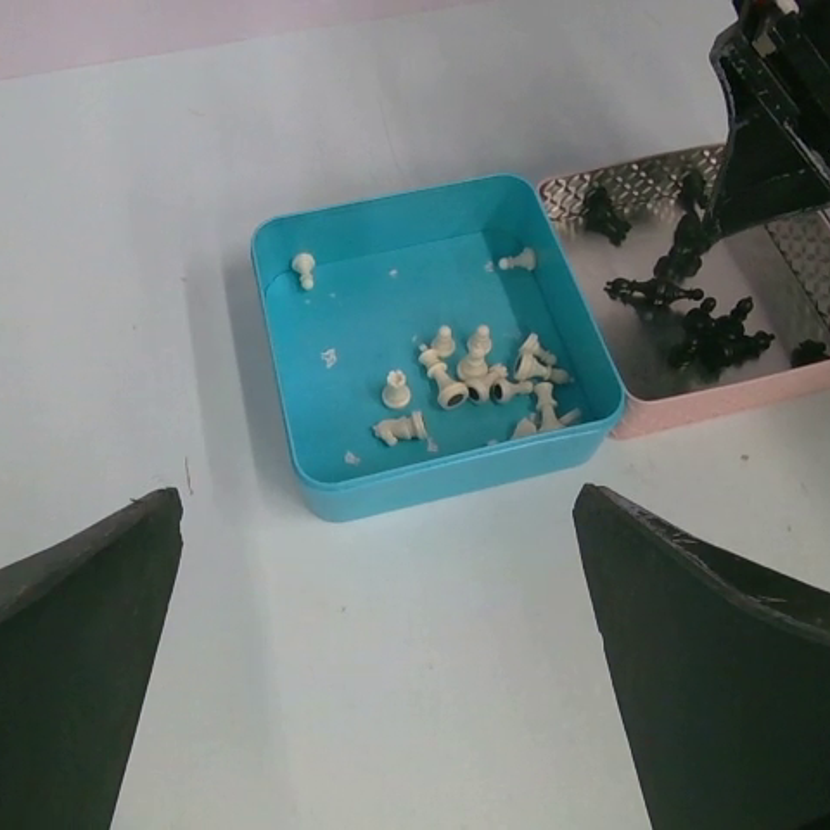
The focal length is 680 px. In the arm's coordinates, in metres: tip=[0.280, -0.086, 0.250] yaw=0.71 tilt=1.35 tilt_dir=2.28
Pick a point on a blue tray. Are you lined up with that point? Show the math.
Blue tray: at (407, 260)
Where the gripper would land if it went straight down: (395, 655)
Gap right in the picture ≈ 0.012 m
Gap up in the picture ≈ 0.261 m
Picture right, in the arm's axes = (cos(yaw), sin(yaw)) = (cos(0.71), sin(0.71)) = (0.758, 0.652)
Picture up, in the arm's axes = (-sin(yaw), cos(yaw)) = (-0.652, 0.758)
Move = gap right × picture right + gap up × picture up = 0.012 × (0.758, 0.652) + 0.261 × (-0.652, 0.758) = (-0.161, 0.206) m
Target = tip + move = (0.280, -0.086) + (-0.161, 0.206) = (0.119, 0.120) m
Distance to move = √((-0.161)² + 0.206²) = 0.261 m
Lined up (within 0.02 m)? 0.261 ≥ 0.02, so no
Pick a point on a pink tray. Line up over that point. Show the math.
Pink tray: at (799, 272)
Where the gripper would land if it went straight down: (395, 655)
Gap right in the picture ≈ 0.277 m
Gap up in the picture ≈ 0.239 m
Picture right, in the arm's axes = (cos(yaw), sin(yaw)) = (cos(0.71), sin(0.71)) = (0.758, 0.652)
Picture up, in the arm's axes = (-sin(yaw), cos(yaw)) = (-0.652, 0.758)
Move = gap right × picture right + gap up × picture up = 0.277 × (0.758, 0.652) + 0.239 × (-0.652, 0.758) = (0.054, 0.362) m
Target = tip + move = (0.280, -0.086) + (0.054, 0.362) = (0.334, 0.276) m
Distance to move = √(0.054² + 0.362²) = 0.366 m
Already lined up (within 0.02 m)? 0.366 ≥ 0.02, so no
